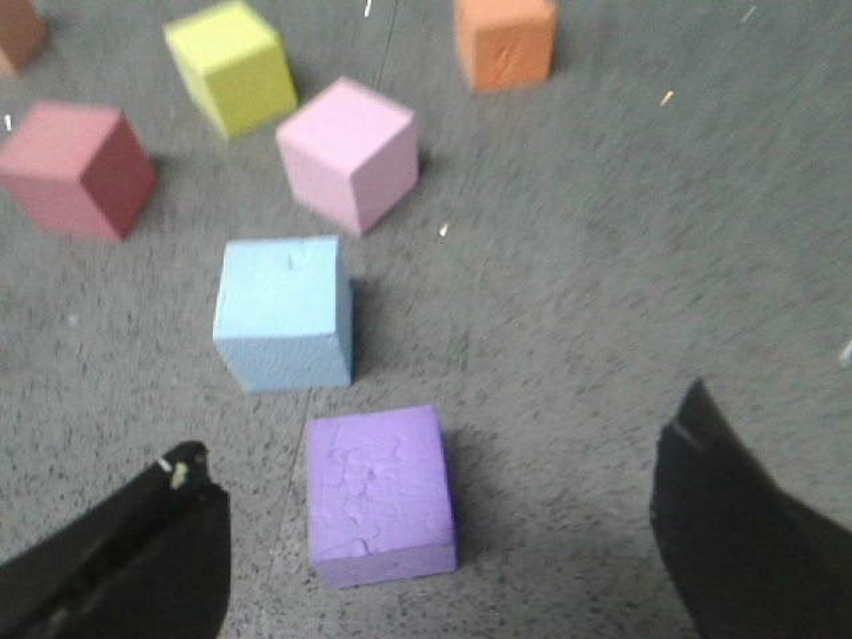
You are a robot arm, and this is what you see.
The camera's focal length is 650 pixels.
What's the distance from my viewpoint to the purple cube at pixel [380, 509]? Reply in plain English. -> Depth: 27.0cm.
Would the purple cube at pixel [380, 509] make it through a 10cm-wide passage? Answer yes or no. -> Yes.
